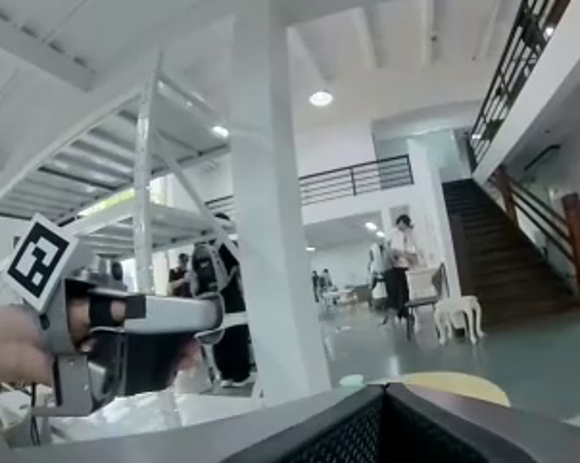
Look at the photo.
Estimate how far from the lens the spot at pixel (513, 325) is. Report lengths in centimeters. 213.7 cm
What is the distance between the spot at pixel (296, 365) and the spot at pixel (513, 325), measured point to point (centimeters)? 236.2 cm
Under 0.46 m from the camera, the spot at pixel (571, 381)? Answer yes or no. No
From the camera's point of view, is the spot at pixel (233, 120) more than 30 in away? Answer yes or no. Yes
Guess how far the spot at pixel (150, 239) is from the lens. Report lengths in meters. 0.899 m
